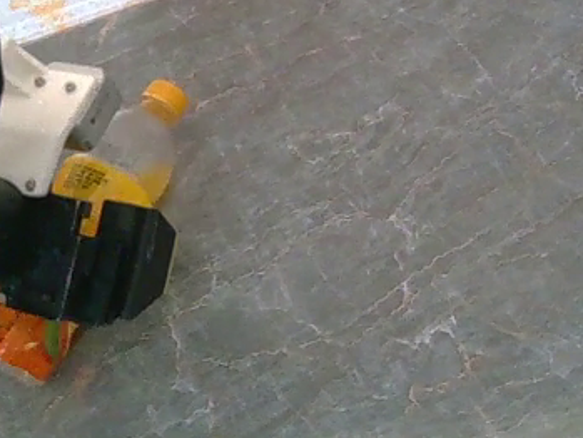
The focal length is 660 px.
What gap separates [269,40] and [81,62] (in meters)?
0.175

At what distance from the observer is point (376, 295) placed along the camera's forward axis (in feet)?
1.208

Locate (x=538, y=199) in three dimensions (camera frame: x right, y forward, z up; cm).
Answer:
(14.0, 37.0, 1.1)

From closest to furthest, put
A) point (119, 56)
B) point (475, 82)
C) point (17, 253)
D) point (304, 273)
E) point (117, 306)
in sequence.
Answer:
point (17, 253)
point (117, 306)
point (304, 273)
point (475, 82)
point (119, 56)

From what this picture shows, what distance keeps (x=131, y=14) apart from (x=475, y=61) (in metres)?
0.316

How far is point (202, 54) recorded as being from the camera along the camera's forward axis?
52.0 centimetres

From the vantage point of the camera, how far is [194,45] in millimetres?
528

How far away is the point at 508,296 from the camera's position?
1.137 ft

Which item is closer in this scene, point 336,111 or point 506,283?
point 506,283

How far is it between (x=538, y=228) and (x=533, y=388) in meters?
0.088

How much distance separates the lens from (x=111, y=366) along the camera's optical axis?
0.394 metres

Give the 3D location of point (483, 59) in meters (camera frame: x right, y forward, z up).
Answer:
(0.131, 0.434, 0.109)

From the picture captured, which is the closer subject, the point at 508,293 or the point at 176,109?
the point at 508,293

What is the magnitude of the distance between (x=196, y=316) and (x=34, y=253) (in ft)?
0.367

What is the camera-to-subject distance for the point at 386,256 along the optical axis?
379mm

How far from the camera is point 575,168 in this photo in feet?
1.224

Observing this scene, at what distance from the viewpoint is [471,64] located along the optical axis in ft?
1.427

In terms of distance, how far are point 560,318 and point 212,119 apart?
27.0cm

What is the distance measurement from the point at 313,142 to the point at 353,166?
0.119ft

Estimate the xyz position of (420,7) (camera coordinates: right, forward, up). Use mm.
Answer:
(97, 478, 159)

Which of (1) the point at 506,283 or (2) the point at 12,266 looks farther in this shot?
(1) the point at 506,283

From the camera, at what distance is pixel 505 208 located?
0.373 meters

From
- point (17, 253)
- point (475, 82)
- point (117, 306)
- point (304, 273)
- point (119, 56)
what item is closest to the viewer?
point (17, 253)
